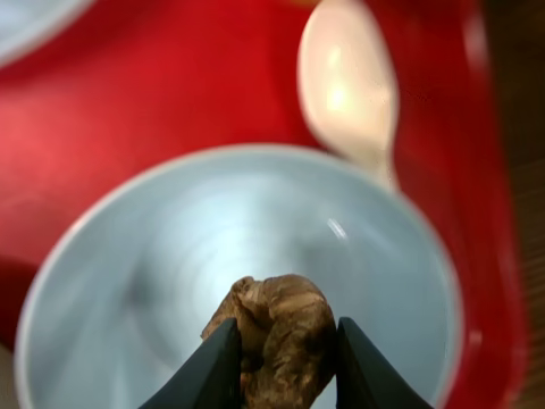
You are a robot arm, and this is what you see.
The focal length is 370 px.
Input: Does point column 392, row 324 appear closer to the camera than point column 395, row 381 in this picture?
Output: Nope.
Input: Please tell me the depth of point column 153, row 303 as seen from the camera.
Output: 13.8 centimeters.
Input: i need the depth for point column 216, row 323
Output: 9.6 centimeters.
Input: Estimate the camera's range to point column 375, row 26.
Output: 12.2 centimeters.
Input: What's the z-distance of point column 28, row 211 from the camera?
Output: 13.0 centimeters.
Input: Is the gap between the camera and point column 288, row 370 smaller than 14 centimeters?
Output: Yep.
